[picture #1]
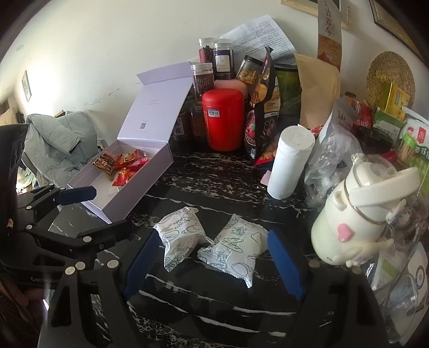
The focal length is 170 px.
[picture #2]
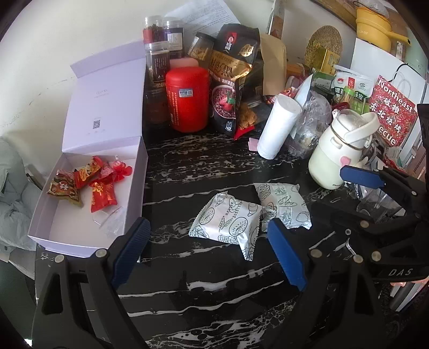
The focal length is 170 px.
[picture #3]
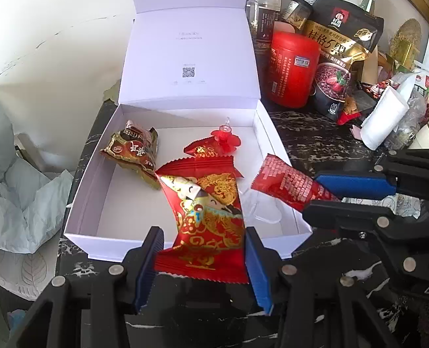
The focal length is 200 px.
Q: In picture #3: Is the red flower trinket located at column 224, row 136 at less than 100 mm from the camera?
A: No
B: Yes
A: A: No
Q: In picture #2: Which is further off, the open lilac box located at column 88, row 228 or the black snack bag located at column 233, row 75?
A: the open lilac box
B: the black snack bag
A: B: the black snack bag
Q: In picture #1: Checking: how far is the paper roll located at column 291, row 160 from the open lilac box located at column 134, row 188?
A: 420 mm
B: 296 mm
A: B: 296 mm
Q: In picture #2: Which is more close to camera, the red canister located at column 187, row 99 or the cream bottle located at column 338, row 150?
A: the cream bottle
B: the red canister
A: A: the cream bottle
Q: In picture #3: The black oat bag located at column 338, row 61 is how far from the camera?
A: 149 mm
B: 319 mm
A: B: 319 mm
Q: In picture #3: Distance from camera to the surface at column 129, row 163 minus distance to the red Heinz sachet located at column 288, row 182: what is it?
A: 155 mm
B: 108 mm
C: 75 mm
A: B: 108 mm
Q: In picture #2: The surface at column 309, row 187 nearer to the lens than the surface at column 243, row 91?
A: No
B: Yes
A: B: Yes
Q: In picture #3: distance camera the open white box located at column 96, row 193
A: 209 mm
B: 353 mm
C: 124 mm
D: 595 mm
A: A: 209 mm
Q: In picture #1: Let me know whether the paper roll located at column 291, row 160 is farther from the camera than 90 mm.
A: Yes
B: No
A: A: Yes
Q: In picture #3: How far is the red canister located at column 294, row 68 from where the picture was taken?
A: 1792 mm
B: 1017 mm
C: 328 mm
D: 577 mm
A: C: 328 mm
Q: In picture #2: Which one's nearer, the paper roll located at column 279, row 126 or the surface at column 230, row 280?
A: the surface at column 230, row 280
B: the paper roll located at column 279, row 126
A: A: the surface at column 230, row 280
